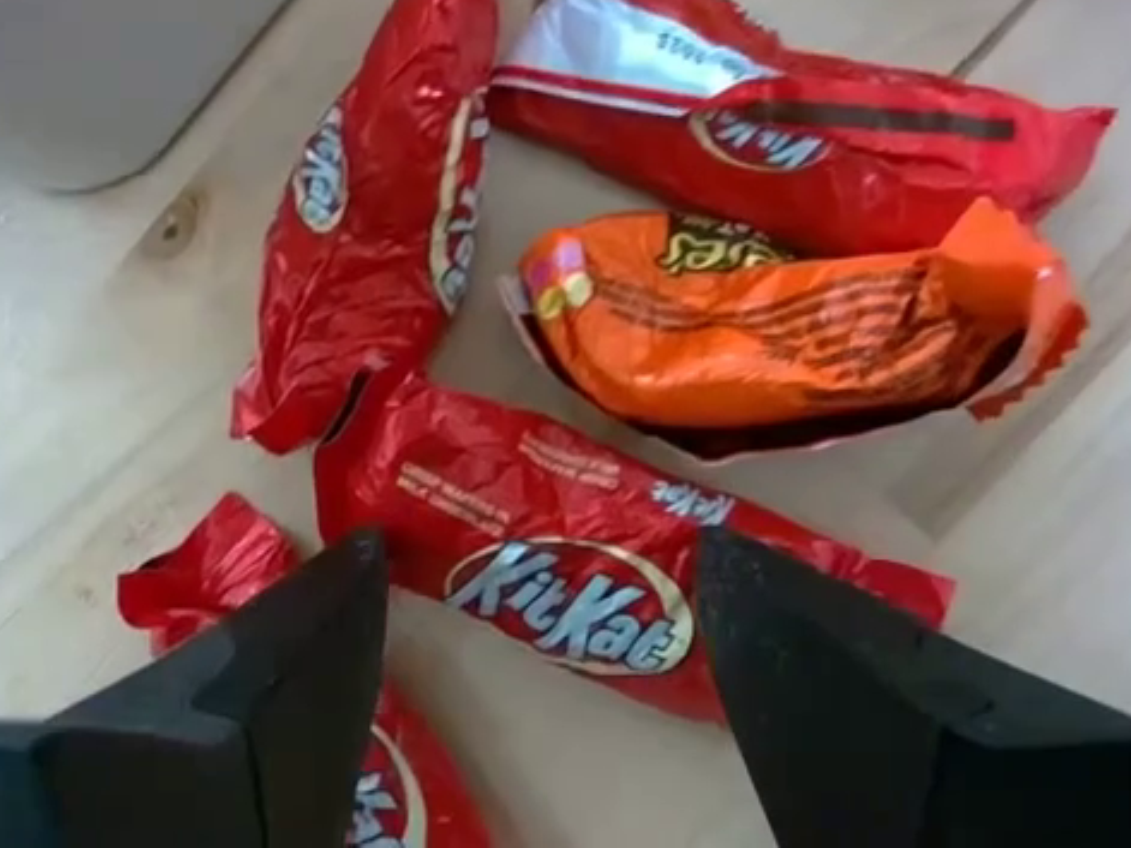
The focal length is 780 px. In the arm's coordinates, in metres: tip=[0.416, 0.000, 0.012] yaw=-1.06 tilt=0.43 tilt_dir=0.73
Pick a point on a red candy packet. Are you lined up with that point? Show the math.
Red candy packet: pixel (623, 548)
Spot straight below the gripper: (544, 558)
Gap right in the image ~ 0.011 m
Gap up in the image ~ 0.002 m
Image right, in the arm's axes = (cos(yaw), sin(yaw)) = (cos(-1.06), sin(-1.06)) = (0.489, -0.872)
Image up, in the arm's axes = (-sin(yaw), cos(yaw)) = (0.872, 0.489)
Move = gap right * image right + gap up * image up = 0.011 * (0.489, -0.872) + 0.002 * (0.872, 0.489) = (0.007, -0.009) m
New position = tip + move = (0.416, 0.000) + (0.007, -0.009) = (0.423, -0.009) m
Length of the move = sqrt(0.007**2 + (-0.009)**2) = 0.011 m
Lined up (within 0.02 m)? 0.011 < 0.02, so yes
